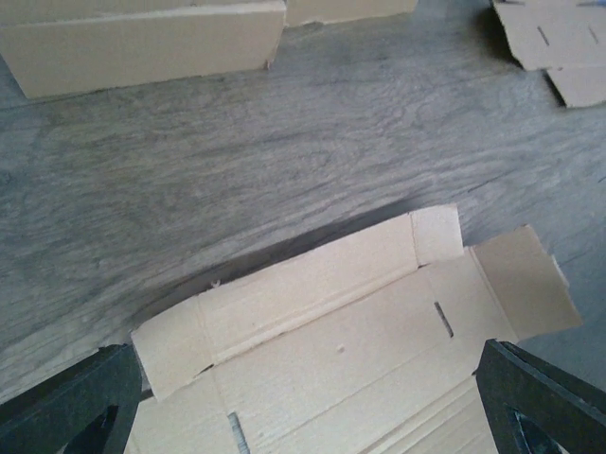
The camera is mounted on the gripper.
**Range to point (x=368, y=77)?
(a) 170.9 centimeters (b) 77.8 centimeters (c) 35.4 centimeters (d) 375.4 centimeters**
c

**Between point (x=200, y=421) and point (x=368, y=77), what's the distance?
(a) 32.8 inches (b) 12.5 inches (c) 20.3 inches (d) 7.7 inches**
b

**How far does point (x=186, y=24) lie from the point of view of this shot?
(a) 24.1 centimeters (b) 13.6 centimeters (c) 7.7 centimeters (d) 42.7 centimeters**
a

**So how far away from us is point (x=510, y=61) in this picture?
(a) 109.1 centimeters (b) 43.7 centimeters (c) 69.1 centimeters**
b

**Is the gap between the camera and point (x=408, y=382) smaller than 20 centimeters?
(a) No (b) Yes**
a

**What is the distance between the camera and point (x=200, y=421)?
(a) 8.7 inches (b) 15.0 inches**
a

